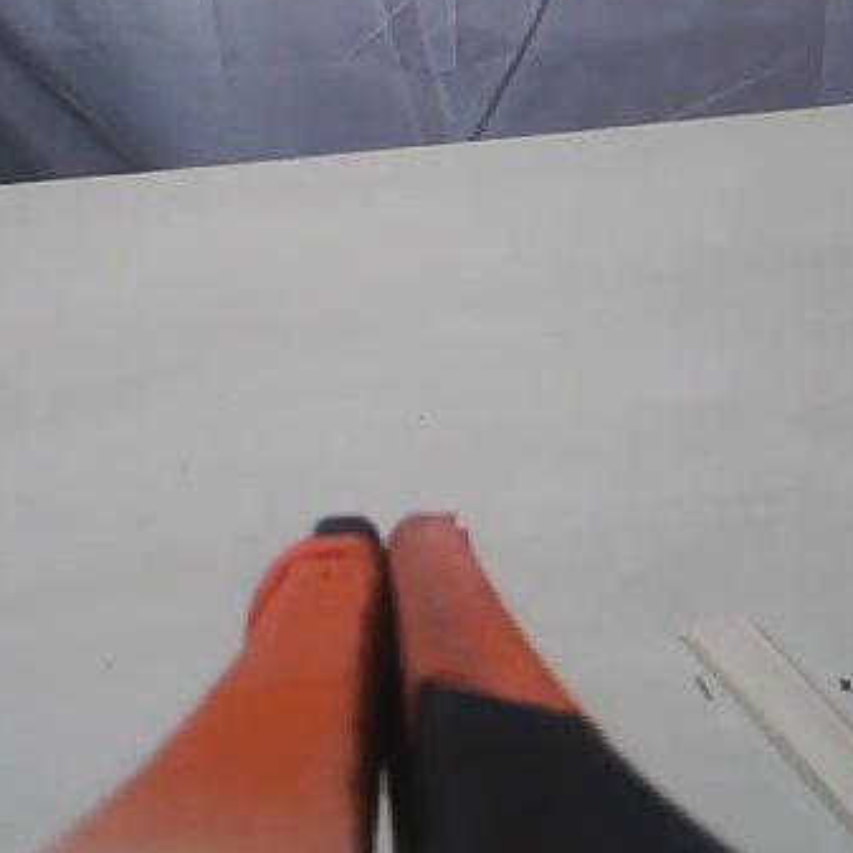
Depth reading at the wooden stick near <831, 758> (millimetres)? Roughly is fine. 331 mm.
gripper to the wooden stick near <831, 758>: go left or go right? Right.
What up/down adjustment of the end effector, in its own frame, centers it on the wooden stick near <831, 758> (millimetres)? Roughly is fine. 164 mm down.
